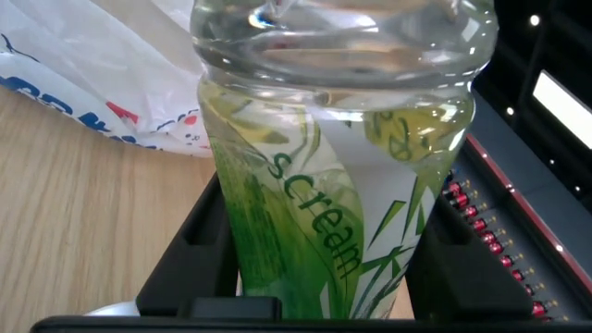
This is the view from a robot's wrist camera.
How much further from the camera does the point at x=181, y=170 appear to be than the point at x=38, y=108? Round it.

10 centimeters

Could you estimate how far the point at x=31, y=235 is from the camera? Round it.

16 centimeters

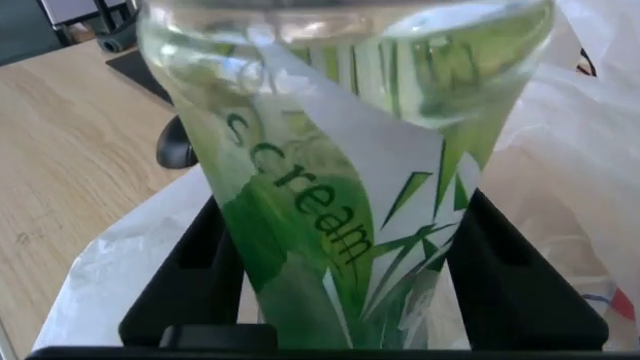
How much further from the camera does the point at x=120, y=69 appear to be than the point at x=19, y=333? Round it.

25 centimeters

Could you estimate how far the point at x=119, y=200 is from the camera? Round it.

30 centimeters

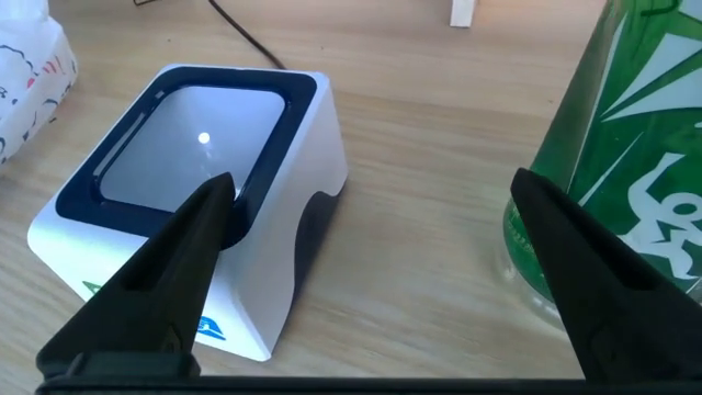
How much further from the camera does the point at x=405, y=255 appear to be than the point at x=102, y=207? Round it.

4 centimeters

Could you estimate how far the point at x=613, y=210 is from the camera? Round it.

12 centimeters

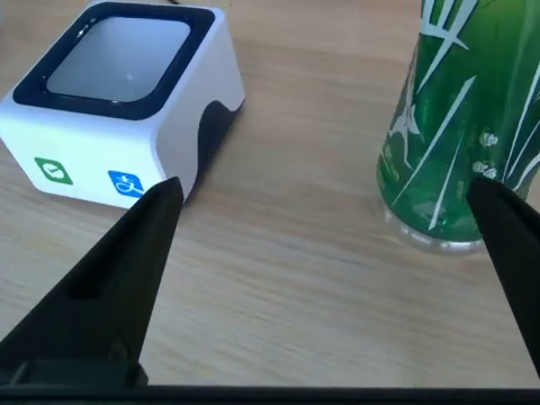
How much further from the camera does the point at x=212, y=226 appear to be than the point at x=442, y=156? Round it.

7 centimeters

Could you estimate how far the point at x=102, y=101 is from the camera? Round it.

19 centimeters

